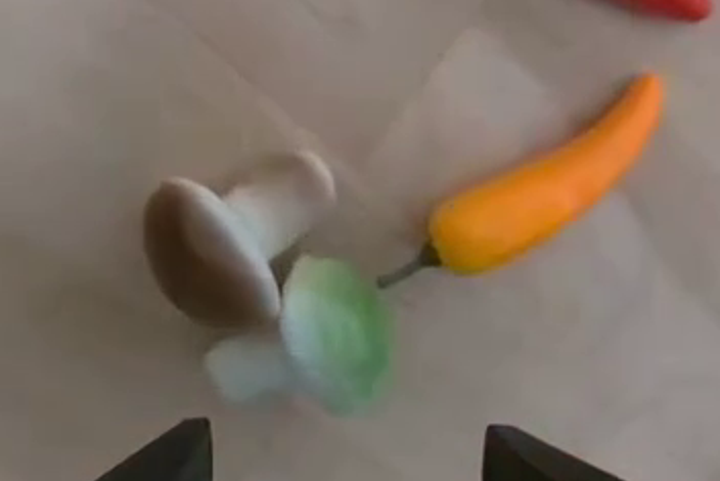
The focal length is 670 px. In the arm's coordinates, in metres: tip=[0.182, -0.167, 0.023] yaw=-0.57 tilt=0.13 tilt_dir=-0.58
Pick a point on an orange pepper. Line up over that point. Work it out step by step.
Orange pepper: at (506, 215)
Spot straight below the gripper: (346, 426)
Offset right in the image ≈ 0.028 m
Offset up in the image ≈ 0.036 m
Image right, in the arm's axes = (cos(yaw), sin(yaw)) = (cos(-0.57), sin(-0.57)) = (0.842, -0.540)
Image up, in the arm's axes = (-sin(yaw), cos(yaw)) = (0.540, 0.842)
Move = offset right × image right + offset up × image up = 0.028 × (0.842, -0.540) + 0.036 × (0.540, 0.842) = (0.043, 0.015) m
Target = tip + move = (0.182, -0.167) + (0.043, 0.015) = (0.225, -0.152) m
Distance to move = √(0.043² + 0.015²) = 0.046 m
Lined up before moving (within 0.02 m)? 0.046 ≥ 0.02, so no
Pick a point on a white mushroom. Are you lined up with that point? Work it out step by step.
White mushroom: at (215, 236)
Spot straight below the gripper: (346, 426)
Offset right in the image ≈ -0.021 m
Offset up in the image ≈ 0.035 m
Image right, in the arm's axes = (cos(yaw), sin(yaw)) = (cos(-0.57), sin(-0.57)) = (0.842, -0.540)
Image up, in the arm's axes = (-sin(yaw), cos(yaw)) = (0.540, 0.842)
Move = offset right × image right + offset up × image up = -0.021 × (0.842, -0.540) + 0.035 × (0.540, 0.842) = (0.001, 0.041) m
Target = tip + move = (0.182, -0.167) + (0.001, 0.041) = (0.183, -0.126) m
Distance to move = √(0.001² + 0.041²) = 0.041 m
Lined up (within 0.02 m)? 0.041 ≥ 0.02, so no
